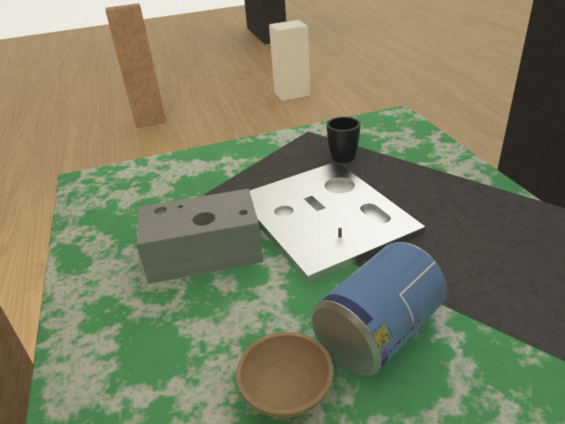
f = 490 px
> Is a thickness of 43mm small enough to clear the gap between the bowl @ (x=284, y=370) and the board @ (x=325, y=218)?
Yes
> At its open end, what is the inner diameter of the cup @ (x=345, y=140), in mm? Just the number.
42
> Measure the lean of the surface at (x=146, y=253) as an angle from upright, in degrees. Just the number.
0
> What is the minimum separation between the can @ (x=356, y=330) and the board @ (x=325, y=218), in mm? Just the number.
45
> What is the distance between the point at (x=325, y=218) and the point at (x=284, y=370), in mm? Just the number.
219
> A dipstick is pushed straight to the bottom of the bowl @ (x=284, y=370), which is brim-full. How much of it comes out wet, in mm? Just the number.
20
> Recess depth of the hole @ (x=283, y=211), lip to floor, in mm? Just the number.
5
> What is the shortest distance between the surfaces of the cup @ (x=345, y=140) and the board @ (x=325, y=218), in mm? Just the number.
14
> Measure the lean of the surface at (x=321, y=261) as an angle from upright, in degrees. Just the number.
90
